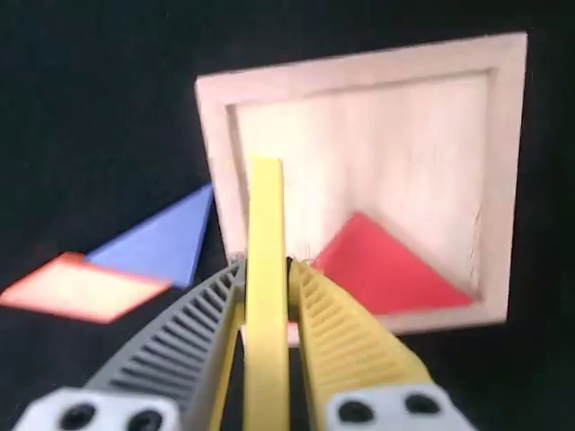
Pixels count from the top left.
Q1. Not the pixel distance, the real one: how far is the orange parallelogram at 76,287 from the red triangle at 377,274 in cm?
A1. 13.4 centimeters

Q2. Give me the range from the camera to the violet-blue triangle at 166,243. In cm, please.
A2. 17.5 centimeters

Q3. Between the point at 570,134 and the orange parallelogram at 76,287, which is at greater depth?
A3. the orange parallelogram at 76,287

